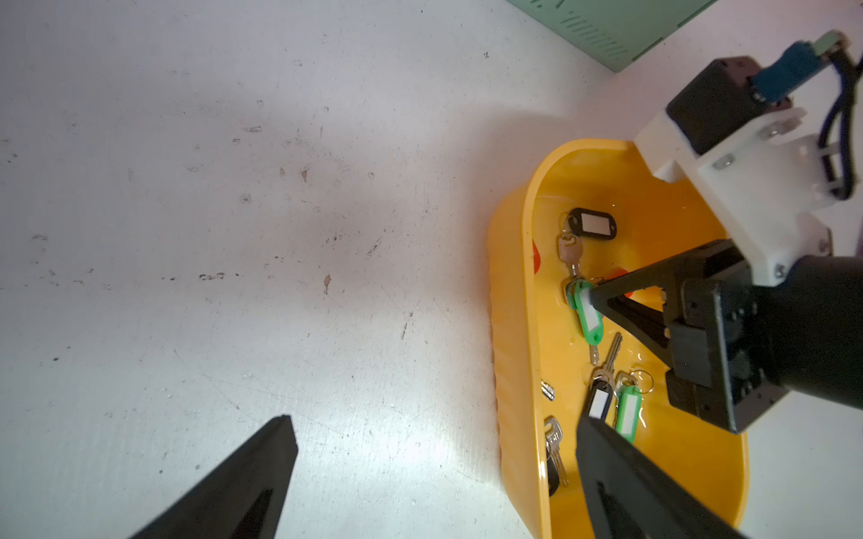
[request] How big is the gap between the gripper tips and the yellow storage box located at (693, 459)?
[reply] About 244mm.
